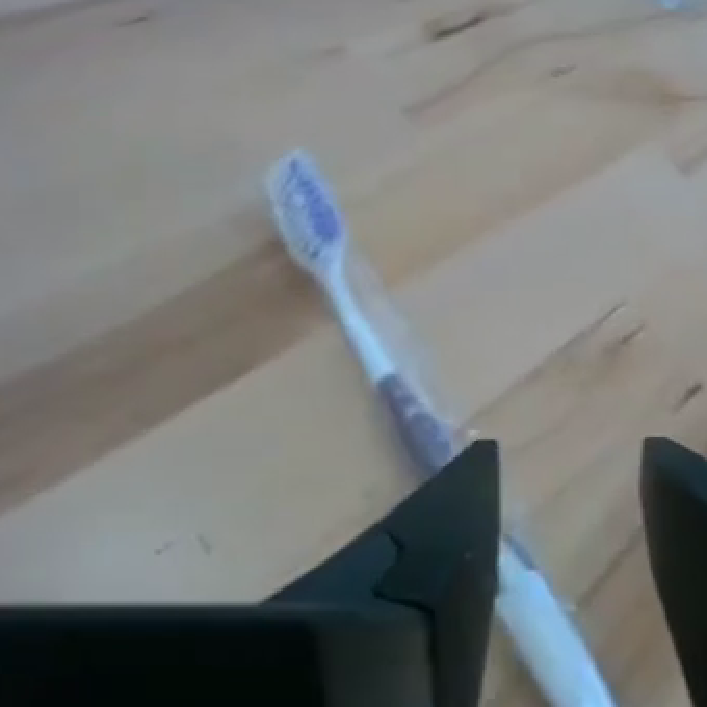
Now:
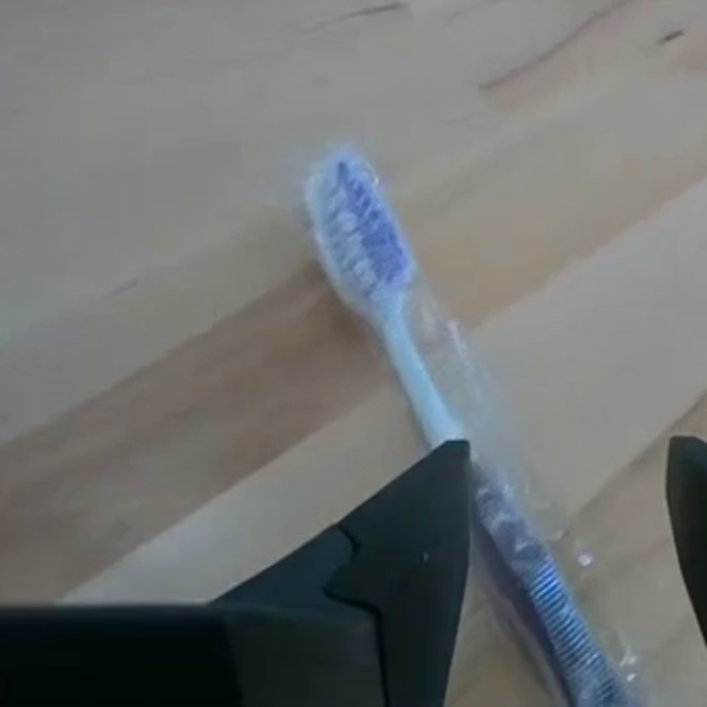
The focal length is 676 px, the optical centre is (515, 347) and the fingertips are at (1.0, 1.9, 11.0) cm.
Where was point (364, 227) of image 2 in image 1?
[311, 205]
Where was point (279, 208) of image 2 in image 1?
[246, 198]
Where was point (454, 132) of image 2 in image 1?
[382, 142]
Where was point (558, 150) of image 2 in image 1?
[466, 156]
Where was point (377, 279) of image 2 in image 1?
[321, 243]
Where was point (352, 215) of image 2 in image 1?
[301, 197]
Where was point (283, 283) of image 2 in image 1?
[250, 253]
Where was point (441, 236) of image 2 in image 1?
[372, 216]
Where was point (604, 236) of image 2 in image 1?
[501, 218]
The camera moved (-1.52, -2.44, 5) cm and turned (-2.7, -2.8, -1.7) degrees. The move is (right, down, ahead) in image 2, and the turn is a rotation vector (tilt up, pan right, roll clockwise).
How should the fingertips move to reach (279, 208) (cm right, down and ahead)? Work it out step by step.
Match in image 1: (246, 198)
Lens distortion: small
Without the rotation = (246, 198) rotated by (2.7, 2.8, 1.7) degrees = (286, 160)
Shift in y = 160 - 208 = -48 px
Pixels from centre = 160 - 347 = -187 px
Depth = (focal length * move down - pixels from centre * move ahead) / shift = (676 * (-2.44) - (-187) * 5) / (-48) = (-1649.44 - (-935)) / (-48) = -714.44 / (-48) = 14.9 cm
Right of the camera = (x - centre x) * depth / focal length = (279 - 515) * 14.9 / 676 = -5.2 cm
Down from the camera = (y - centre y) * depth / focal length = (208 - 347) * 14.9 / 676 = -3.1 cm
From the fingertips = (right, down, depth) - fingertips = (-5.2, -3.1, 14.9) - (1.0, 1.9, 11.0) = (-6.2, -5.0, 3.9) cm
Is that point where the fingertips would close? no
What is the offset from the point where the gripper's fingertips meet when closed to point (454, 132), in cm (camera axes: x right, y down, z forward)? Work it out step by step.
Match in image 1: (382, 142)
Lens distortion: small
Without the rotation = (382, 142) rotated by (2.7, 2.8, 1.7) degrees = (421, 105)
Shift in x = 421 - 454 = -33 px
Pixels from centre = 421 - 515 = -94 px
Depth = (focal length * move right - pixels from centre * move ahead) / shift = (676 * (-1.52) - (-94) * 5) / (-33) = (-1027.52 - (-470)) / (-33) = -557.52 / (-33) = 16.9 cm
Right of the camera = (x - centre x) * depth / focal length = (454 - 515) * 16.9 / 676 = -1.5 cm
Down from the camera = (y - centre y) * depth / focal length = (132 - 347) * 16.9 / 676 = -5.4 cm
From the fingertips = (right, down, depth) - fingertips = (-1.5, -5.4, 16.9) - (1.0, 1.9, 11.0) = (-2.5, -7.3, 5.9) cm
Is that point where the fingertips would close? no
